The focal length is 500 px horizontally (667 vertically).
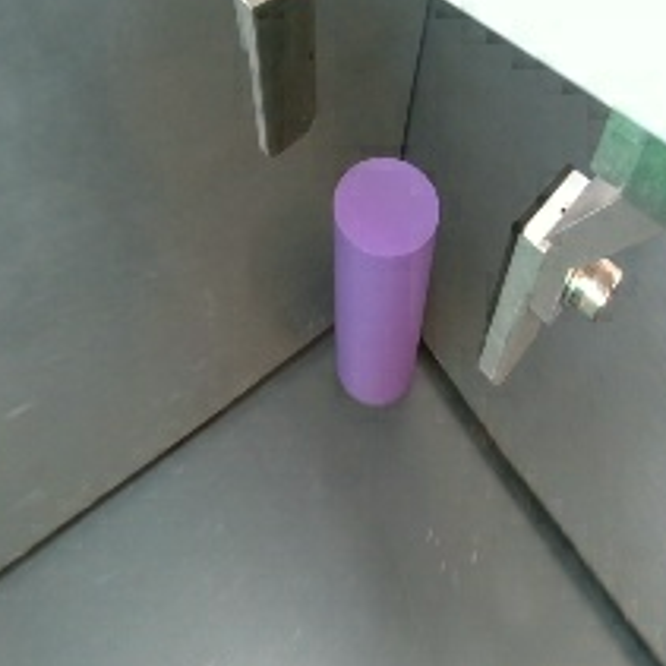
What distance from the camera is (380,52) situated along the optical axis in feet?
1.011

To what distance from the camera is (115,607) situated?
9.83 inches

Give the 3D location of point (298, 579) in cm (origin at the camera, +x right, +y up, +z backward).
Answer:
(-1.8, -9.5, -25.4)

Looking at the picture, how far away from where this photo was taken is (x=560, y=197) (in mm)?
110

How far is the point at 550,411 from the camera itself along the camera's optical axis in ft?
0.847

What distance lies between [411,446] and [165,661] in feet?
0.493

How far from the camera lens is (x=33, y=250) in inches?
9.54

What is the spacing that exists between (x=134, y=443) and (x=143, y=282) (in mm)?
66

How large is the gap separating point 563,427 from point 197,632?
201 mm

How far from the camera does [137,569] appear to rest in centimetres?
25.7

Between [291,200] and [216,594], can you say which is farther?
[291,200]

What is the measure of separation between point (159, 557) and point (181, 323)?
9.3 cm

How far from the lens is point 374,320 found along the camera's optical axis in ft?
0.810

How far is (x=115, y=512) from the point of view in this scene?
0.886 ft

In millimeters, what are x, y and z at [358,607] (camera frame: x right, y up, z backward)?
(13, -103, -248)

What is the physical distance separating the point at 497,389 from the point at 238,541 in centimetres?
15.4

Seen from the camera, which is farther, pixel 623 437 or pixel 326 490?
pixel 326 490

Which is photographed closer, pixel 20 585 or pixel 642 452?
pixel 642 452

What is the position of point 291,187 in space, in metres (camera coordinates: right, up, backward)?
(-0.024, 0.065, -0.293)

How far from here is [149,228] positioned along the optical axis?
0.263m

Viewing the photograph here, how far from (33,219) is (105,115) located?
0.052 meters
